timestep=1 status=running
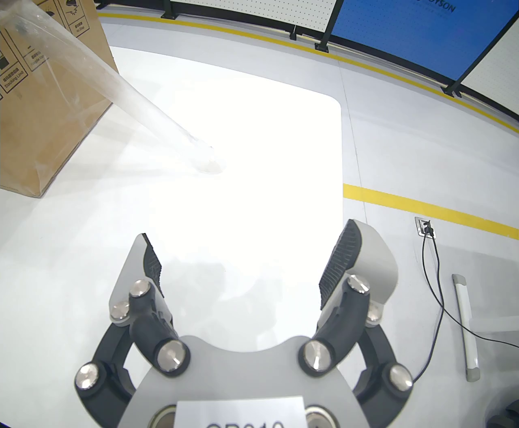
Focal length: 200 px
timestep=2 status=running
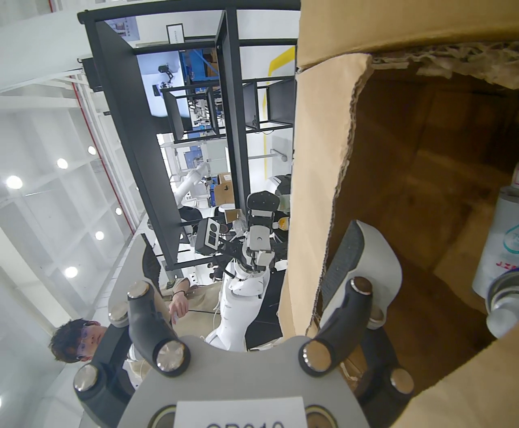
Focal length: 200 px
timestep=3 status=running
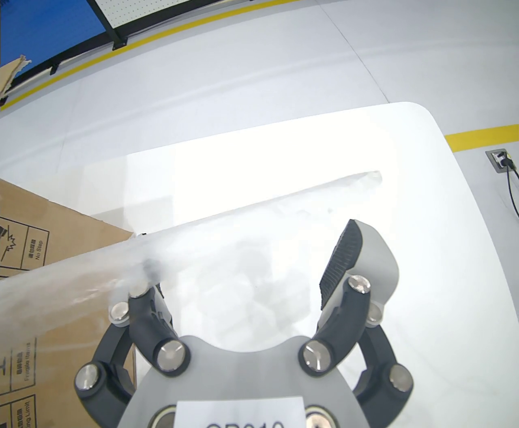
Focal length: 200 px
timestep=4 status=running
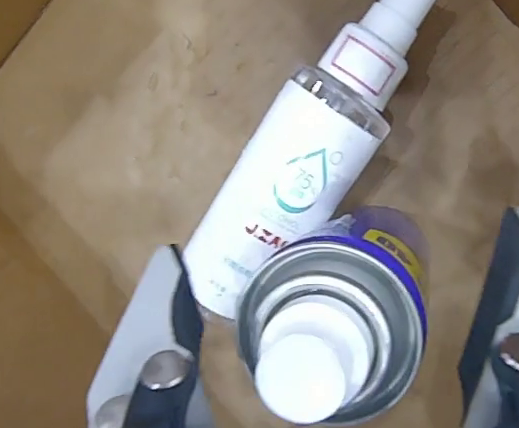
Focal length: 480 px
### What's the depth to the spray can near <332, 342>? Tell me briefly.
The spray can near <332, 342> is at a depth of 3.4 inches.

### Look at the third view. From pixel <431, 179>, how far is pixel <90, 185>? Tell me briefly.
The Euclidean distance from pixel <431, 179> to pixel <90, 185> measures 18.1 inches.

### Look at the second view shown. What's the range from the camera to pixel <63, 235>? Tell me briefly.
Pixel <63, 235> sits 131.0 inches from the camera.

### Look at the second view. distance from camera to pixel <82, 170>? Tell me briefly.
The camera sees pixel <82, 170> at a depth of 154.4 inches.

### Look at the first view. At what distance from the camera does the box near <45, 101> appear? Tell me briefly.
The camera is separated from the box near <45, 101> by 8.3 inches.

